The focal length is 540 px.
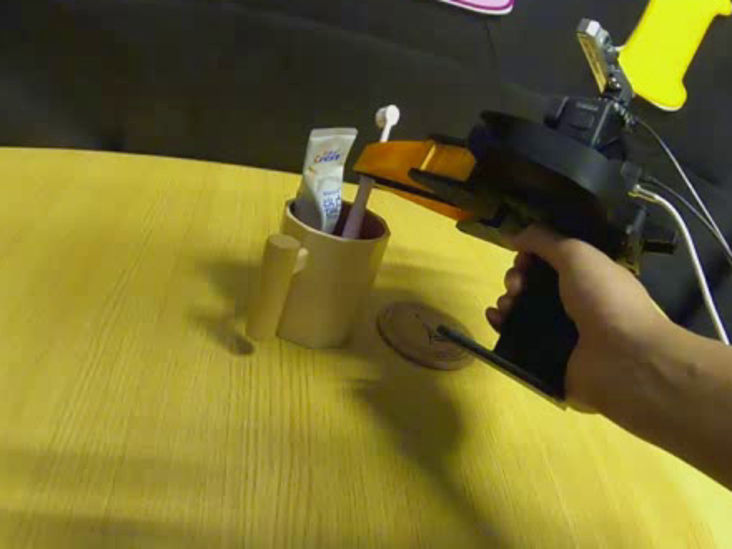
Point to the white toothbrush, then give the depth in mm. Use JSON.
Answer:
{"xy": [358, 210], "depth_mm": 367}

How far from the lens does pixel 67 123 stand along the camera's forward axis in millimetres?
597

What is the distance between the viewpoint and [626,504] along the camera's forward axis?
35.4 centimetres

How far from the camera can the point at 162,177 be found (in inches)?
24.20

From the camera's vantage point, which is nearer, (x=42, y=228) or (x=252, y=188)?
(x=42, y=228)

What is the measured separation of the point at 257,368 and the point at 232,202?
0.980ft

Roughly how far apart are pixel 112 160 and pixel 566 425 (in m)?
0.63

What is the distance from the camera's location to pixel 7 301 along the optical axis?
34.0 centimetres

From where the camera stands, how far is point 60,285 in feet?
1.24

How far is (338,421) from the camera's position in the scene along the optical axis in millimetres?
337

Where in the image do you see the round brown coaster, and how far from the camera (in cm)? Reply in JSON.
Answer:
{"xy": [421, 336], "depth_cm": 45.4}

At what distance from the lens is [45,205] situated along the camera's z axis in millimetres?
488

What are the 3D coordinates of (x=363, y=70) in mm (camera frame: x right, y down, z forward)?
(14, -280, 607)

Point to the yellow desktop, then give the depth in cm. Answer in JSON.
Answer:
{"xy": [10, 430], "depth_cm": 24.3}

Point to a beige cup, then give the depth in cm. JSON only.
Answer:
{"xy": [326, 280], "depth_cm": 36.7}

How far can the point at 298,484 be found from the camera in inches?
11.04

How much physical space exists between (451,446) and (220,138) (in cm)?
51.3

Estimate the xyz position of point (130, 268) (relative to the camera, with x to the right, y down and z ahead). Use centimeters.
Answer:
(-19.9, -1.0, 42.4)

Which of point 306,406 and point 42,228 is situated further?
point 42,228

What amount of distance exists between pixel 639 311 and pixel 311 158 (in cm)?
21.9

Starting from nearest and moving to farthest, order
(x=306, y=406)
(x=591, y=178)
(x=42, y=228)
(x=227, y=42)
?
(x=591, y=178) < (x=306, y=406) < (x=42, y=228) < (x=227, y=42)
